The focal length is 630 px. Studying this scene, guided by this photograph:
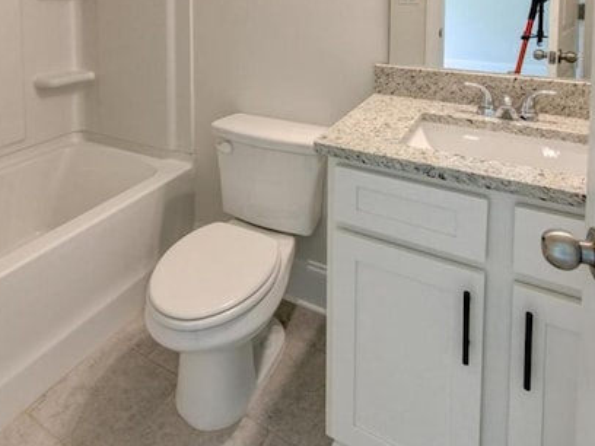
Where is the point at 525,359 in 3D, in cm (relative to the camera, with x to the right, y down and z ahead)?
(44, 27, 126)

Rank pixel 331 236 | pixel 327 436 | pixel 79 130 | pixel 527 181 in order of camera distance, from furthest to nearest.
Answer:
pixel 79 130
pixel 327 436
pixel 331 236
pixel 527 181

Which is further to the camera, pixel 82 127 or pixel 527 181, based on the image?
pixel 82 127

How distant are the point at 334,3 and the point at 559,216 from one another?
1.19 metres

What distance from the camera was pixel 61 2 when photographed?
2.56 meters

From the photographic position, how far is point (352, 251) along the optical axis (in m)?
1.44

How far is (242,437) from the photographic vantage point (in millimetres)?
1777

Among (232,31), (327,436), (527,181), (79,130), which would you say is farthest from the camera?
(79,130)

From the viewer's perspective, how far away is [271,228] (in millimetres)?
2070

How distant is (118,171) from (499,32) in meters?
1.52

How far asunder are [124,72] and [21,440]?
4.97 ft

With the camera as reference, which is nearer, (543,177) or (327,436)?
(543,177)

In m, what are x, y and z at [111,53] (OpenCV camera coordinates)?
(-0.77, -0.70, 2.58)

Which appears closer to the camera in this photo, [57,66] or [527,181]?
[527,181]

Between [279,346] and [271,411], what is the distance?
0.34 m

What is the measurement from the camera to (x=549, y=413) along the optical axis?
126 cm

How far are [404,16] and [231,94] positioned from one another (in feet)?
2.33

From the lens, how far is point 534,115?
5.55 ft

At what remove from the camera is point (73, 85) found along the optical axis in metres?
2.65

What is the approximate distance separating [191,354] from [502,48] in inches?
47.7

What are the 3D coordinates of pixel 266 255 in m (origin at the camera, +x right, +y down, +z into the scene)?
(-0.09, 0.10, 1.85)

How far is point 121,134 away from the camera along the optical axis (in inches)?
104

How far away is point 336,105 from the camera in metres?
2.17
